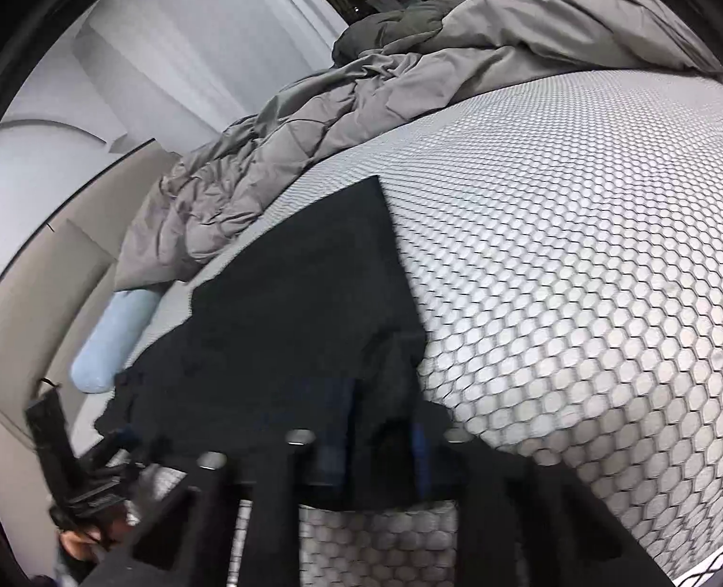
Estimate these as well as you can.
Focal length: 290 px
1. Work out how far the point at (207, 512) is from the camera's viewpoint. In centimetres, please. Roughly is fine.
5 cm
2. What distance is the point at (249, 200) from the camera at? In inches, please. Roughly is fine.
26 in
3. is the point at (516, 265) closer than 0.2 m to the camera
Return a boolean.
true
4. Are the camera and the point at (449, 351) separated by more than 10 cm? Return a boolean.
true
